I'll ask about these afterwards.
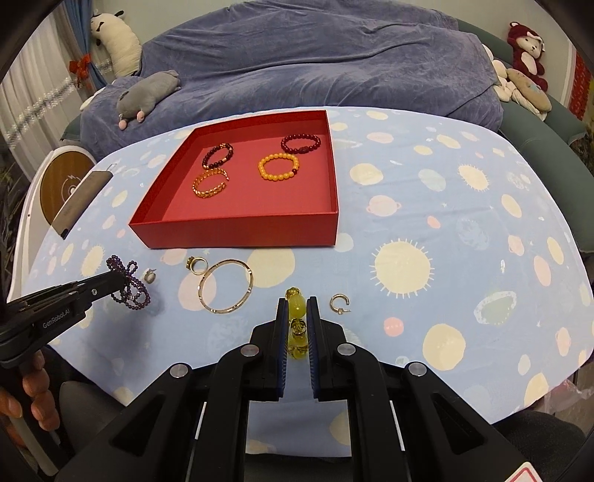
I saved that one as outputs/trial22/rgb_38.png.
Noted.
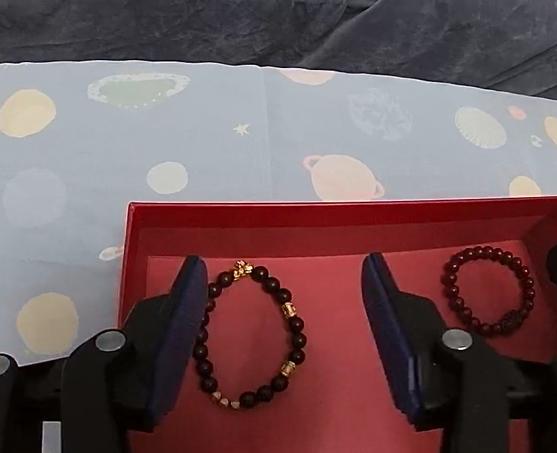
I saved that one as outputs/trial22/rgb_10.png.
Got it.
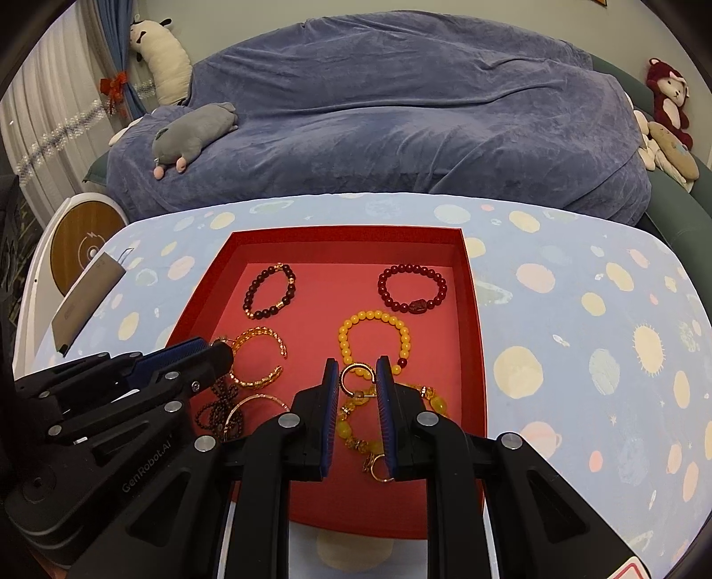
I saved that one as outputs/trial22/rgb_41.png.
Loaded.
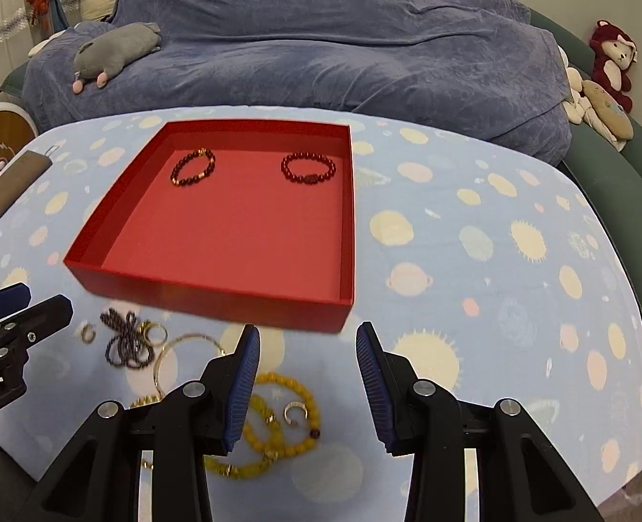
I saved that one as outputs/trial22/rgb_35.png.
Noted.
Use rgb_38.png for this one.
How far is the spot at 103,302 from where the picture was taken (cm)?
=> Measured from the camera, the spot at 103,302 is 22.8 cm away.
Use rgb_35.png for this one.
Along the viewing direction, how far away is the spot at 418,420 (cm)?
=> The spot at 418,420 is at a depth of 6.9 cm.
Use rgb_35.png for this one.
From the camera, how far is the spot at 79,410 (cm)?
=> The spot at 79,410 is at a depth of 15.9 cm.
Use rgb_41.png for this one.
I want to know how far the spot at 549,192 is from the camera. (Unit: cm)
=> In camera coordinates, the spot at 549,192 has a depth of 64.6 cm.
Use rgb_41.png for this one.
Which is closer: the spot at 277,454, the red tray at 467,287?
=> In the depth comparison of the spot at 277,454 and the red tray at 467,287, the closer one is the spot at 277,454.
